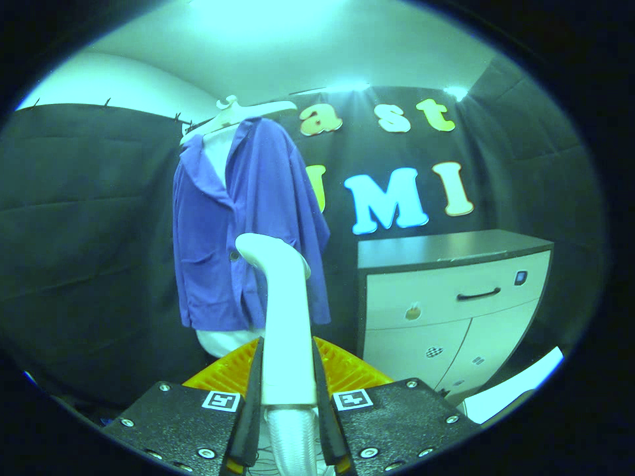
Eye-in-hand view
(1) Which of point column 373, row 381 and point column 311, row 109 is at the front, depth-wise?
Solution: Point column 373, row 381
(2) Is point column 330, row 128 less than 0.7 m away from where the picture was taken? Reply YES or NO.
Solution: NO
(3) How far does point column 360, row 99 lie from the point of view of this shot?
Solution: Roughly 0.964 m
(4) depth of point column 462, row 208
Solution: Roughly 0.833 m
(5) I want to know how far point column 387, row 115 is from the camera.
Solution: Roughly 0.928 m
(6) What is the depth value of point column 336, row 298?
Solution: Roughly 0.970 m
